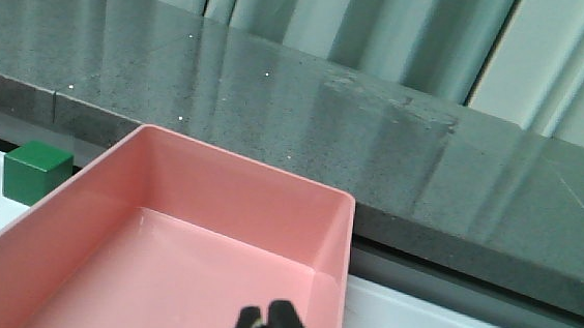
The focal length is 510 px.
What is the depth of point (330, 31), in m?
1.082
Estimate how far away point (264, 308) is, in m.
0.484
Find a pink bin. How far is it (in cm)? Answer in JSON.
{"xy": [83, 323], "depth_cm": 41.1}
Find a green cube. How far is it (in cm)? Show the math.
Position in the image: (36, 166)
Endpoints: (23, 203), (45, 144)
Size in pixels = √((45 - 23)² + (203 - 144)²) = 63 px
Actual size ≈ 6.7 cm
Depth = focal length × actual size / size in pixels = 510 × 6.7 / 63 = 54.2 cm
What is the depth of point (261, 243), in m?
0.566
